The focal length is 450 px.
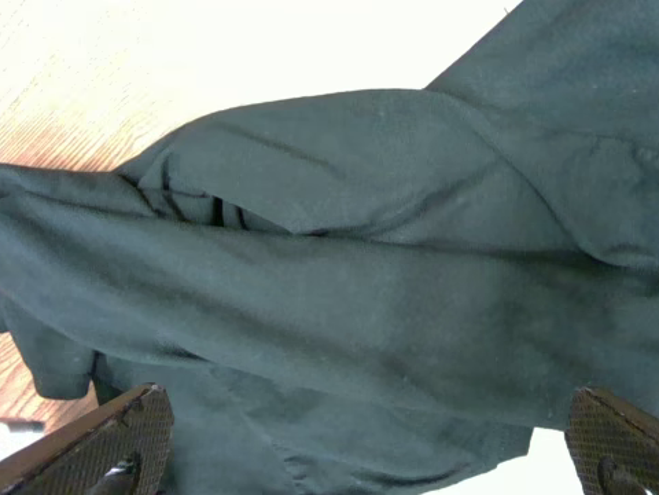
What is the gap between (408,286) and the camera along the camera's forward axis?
0.947 ft

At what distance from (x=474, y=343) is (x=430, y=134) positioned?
13.8cm

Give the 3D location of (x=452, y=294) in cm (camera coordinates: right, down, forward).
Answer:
(8.0, 3.1, 28.2)

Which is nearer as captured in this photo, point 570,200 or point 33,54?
point 570,200

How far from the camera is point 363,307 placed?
11.61 inches

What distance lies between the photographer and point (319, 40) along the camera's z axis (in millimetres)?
303

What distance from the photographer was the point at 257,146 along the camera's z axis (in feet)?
1.031

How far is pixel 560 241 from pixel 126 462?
0.842ft

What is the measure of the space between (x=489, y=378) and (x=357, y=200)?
14.5cm

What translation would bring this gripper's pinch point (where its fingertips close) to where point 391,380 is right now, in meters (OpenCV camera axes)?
(0.034, 0.053, 0.198)

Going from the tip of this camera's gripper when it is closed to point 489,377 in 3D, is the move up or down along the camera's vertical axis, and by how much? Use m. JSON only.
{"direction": "down", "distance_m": 0.049}

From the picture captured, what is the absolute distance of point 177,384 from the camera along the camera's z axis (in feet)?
1.196

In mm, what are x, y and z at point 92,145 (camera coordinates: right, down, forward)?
(-187, -82, 370)

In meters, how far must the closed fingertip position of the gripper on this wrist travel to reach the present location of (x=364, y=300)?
0.201

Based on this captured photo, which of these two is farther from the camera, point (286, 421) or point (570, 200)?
point (286, 421)

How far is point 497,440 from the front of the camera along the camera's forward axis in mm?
290

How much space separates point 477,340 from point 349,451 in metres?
0.127

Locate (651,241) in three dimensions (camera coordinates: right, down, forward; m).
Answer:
(0.188, -0.004, 0.243)

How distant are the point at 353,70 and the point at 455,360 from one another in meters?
0.204

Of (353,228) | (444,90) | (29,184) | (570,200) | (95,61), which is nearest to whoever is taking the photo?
(570,200)

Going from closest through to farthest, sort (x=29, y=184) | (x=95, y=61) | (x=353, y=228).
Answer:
(x=353, y=228), (x=29, y=184), (x=95, y=61)

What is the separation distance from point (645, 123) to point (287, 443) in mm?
316

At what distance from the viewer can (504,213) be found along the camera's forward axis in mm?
272

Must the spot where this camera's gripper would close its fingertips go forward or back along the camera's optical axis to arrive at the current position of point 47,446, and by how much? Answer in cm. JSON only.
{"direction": "back", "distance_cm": 2.6}

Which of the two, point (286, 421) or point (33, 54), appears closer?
point (286, 421)

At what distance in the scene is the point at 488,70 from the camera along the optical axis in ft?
0.876

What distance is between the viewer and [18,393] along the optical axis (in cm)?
42.1
